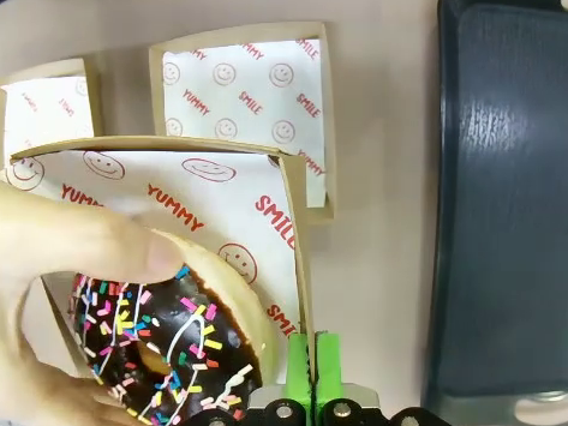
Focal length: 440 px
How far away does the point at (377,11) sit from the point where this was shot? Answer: 11.6in
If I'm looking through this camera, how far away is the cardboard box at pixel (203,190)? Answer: 5.5in
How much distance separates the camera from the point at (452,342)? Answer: 14.0in
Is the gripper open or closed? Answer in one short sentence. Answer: The gripper is closed on something thin.
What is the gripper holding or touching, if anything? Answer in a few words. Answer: The edge of a paper-lined cardboard tray
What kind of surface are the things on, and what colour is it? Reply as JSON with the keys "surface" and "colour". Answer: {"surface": "plain, flat tabletop or counter", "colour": "light greyish beige"}
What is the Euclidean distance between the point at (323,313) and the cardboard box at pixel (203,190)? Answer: 10.3in
